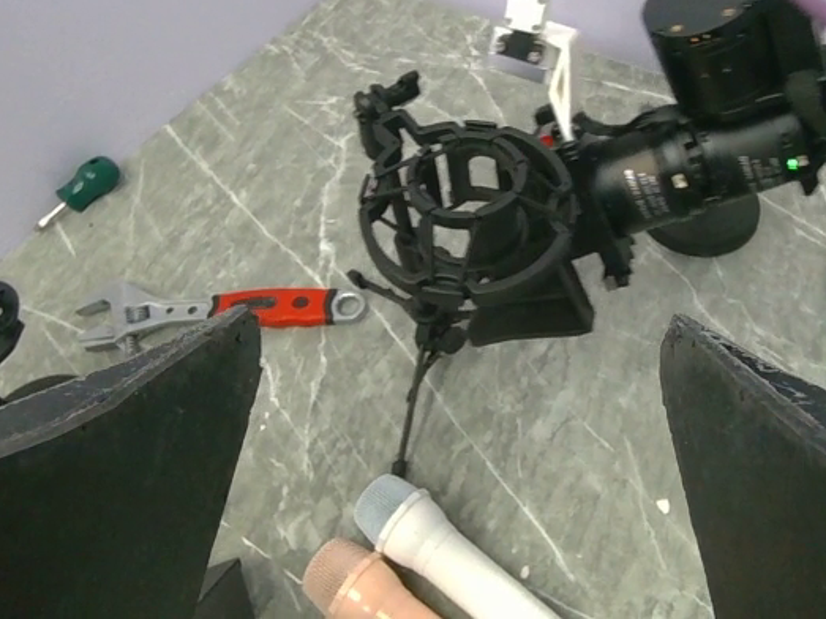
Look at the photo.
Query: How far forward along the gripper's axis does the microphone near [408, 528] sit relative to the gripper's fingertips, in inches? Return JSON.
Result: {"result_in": 2.1}
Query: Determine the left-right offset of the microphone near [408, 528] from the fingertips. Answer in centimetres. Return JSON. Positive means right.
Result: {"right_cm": -4.5}
